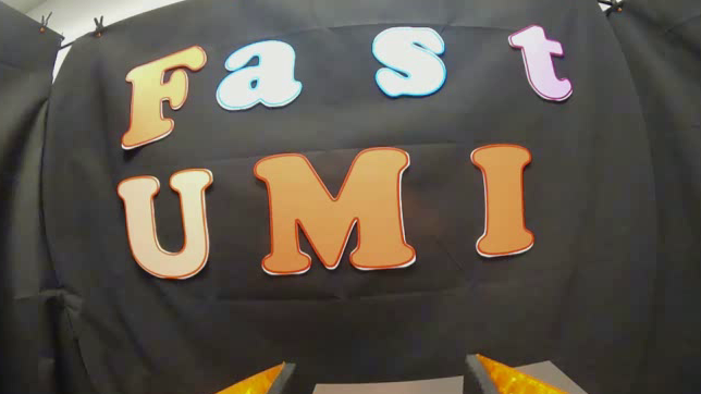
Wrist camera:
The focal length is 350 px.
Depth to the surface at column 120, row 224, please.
roughly 33.7 in

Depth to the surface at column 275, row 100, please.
roughly 33.3 in

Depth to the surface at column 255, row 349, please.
roughly 32.0 in

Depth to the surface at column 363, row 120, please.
roughly 32.7 in

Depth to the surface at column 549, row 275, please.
roughly 30.8 in

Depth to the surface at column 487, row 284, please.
roughly 31.2 in

